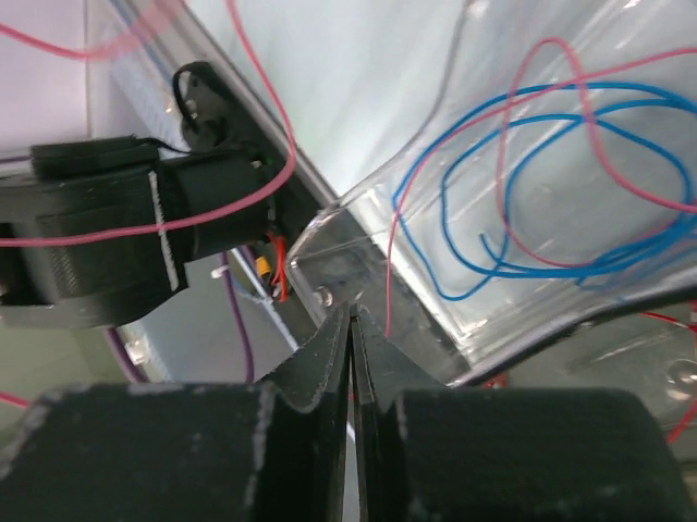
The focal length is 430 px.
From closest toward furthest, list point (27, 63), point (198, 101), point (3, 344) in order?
point (198, 101) < point (27, 63) < point (3, 344)

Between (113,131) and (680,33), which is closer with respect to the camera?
(680,33)

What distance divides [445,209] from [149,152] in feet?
0.492

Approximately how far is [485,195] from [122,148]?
171 mm

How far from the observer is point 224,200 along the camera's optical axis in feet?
0.787

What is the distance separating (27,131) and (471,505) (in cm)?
62.8

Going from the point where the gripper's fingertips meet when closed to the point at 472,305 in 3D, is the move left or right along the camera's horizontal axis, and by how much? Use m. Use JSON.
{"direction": "right", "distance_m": 0.057}

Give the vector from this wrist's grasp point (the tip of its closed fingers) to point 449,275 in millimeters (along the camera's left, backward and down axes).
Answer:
(-47, -55, -11)

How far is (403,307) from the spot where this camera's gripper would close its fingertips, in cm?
7.1

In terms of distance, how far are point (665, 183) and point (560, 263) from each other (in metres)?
0.044

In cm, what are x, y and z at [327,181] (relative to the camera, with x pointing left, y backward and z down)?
(1.5, -25.0, -4.9)

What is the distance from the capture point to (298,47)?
23.4 cm

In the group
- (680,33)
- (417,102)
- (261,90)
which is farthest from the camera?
(261,90)

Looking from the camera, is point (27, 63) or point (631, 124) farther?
point (27, 63)

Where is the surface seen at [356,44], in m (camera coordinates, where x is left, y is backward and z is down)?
(-0.002, -0.205, -0.107)

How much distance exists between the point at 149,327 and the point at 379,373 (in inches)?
23.82

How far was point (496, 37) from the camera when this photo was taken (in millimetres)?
159

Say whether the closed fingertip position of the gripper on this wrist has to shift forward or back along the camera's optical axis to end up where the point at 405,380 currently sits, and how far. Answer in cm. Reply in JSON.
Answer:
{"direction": "back", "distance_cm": 6.8}

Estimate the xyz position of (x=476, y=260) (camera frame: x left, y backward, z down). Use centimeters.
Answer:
(-5.5, -19.1, -0.2)

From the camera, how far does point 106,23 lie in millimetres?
399

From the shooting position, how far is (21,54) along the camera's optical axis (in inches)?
16.81

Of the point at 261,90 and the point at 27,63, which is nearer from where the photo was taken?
the point at 261,90

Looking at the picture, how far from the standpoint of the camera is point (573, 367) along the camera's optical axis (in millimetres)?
174

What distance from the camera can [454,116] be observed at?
0.592 ft

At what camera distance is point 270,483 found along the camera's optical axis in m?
0.042

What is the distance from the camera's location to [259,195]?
0.829ft

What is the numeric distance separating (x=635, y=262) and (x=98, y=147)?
22.8 cm
